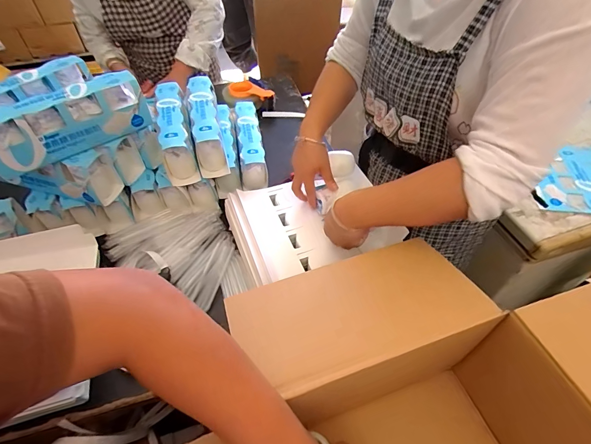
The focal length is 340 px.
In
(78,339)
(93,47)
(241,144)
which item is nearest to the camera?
(78,339)

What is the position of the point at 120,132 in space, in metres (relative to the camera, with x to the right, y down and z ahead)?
(-0.335, -0.172, 0.651)

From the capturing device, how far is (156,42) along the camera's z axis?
1.106m

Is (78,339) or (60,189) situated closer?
(78,339)

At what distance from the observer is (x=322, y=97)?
2.255 ft

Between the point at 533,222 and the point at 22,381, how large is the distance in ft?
3.001

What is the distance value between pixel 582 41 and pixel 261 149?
590 mm

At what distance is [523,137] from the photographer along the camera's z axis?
0.400m

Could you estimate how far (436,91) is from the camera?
50.2cm

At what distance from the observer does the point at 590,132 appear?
96.3 cm

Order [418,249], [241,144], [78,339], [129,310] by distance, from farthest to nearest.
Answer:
[241,144] → [418,249] → [129,310] → [78,339]

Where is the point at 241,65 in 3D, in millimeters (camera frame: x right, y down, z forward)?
(-397, -1148, 2502)

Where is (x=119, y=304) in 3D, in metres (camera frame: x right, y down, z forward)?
(-0.129, 0.060, 0.248)

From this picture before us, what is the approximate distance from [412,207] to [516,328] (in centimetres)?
23.7

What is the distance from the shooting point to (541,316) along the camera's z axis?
476 mm

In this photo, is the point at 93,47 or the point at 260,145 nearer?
the point at 260,145

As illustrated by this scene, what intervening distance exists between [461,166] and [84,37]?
4.034ft

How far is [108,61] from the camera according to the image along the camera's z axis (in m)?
1.114

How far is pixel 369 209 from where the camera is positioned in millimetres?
507

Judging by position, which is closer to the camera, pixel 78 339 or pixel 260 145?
pixel 78 339

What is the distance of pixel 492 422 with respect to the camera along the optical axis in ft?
1.637

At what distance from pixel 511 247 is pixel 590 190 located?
0.252 meters

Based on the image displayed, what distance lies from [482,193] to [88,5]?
123.8 cm
